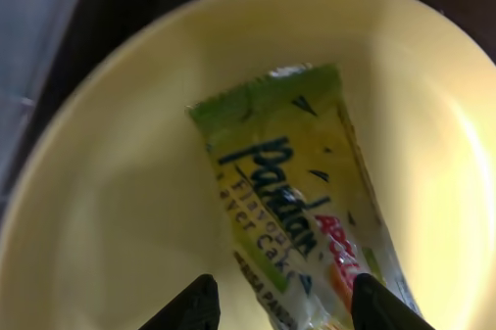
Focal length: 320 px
(1) Check whether the round yellow plate at [102, 196] lies right of the TCP.
Solution: no
(2) Measured only along the gripper's pointing direction, how far away from the fingertips is the green-and-orange wrapper at [293, 186] in millimetres?
Solution: 13
(3) Where do I need to move, side to side and up and down, to be pointing at the green-and-orange wrapper at [293, 186] in millimetres? Count right and down as positive.
Solution: 5, -28
(4) distance from camera to the round yellow plate at [102, 196] in millimetres?
Solution: 84
